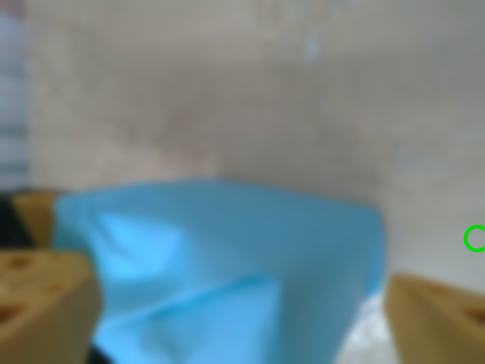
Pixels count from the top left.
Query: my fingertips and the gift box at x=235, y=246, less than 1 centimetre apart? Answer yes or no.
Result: no
